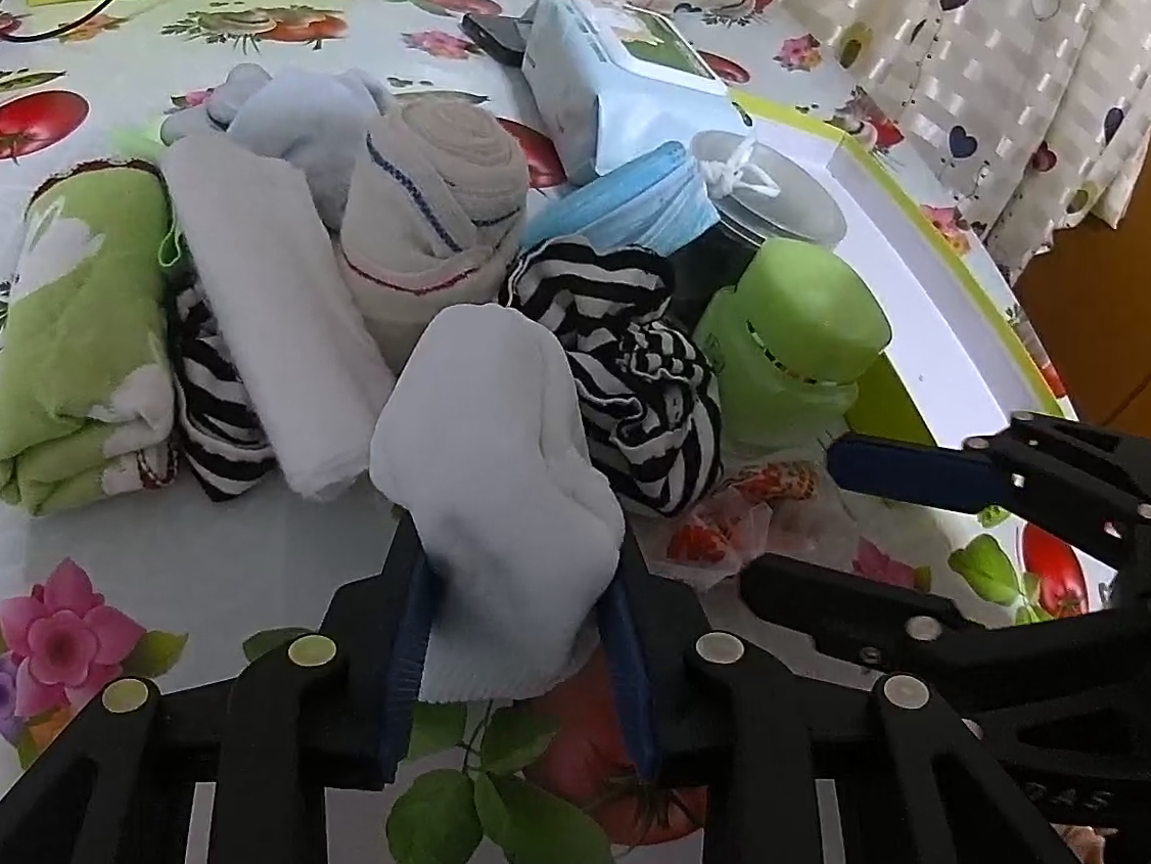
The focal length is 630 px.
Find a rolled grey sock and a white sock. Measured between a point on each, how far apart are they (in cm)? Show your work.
Rolled grey sock: at (435, 217), depth ≈ 13.8 cm
White sock: at (502, 493), depth ≈ 9.8 cm
Offset in the image plane ≈ 5.6 cm
Depth offset = 13.8 - 9.8 = 4.0 cm
Distance = sqrt(offset in the image plane^2 + depth offset^2) = sqrt(5.6^2 + 4.0^2) = 6.9 cm
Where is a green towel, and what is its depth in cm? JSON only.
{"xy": [88, 339], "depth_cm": 12.5}
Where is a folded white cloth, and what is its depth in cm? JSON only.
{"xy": [282, 309], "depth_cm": 14.2}
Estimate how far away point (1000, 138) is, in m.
0.66
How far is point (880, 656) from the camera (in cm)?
10.6
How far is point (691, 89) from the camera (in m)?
0.26
